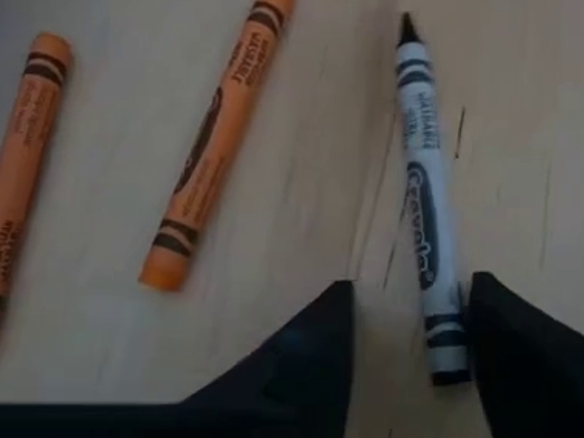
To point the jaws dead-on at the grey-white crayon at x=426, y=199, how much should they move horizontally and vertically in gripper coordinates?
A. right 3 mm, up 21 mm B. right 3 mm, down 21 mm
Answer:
A. right 3 mm, up 21 mm
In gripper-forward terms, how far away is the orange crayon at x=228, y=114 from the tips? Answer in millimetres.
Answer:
18 mm
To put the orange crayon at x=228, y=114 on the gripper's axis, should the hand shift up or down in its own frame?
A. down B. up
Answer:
B. up
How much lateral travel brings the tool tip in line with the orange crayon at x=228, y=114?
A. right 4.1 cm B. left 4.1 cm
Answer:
B. left 4.1 cm
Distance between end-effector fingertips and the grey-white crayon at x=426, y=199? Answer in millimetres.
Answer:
22 mm
